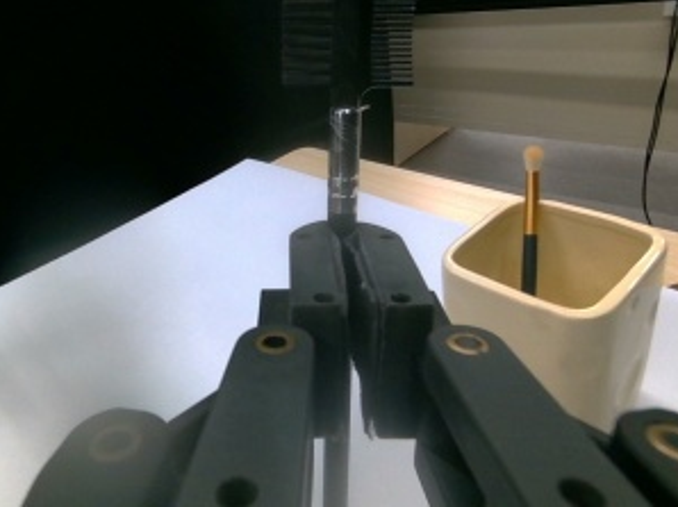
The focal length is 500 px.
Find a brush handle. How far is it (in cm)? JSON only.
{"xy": [531, 239], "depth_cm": 26.7}
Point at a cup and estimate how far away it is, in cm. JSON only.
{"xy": [576, 330], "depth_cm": 20.3}
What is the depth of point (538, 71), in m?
1.409
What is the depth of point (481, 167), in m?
1.901
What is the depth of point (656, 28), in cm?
115.8
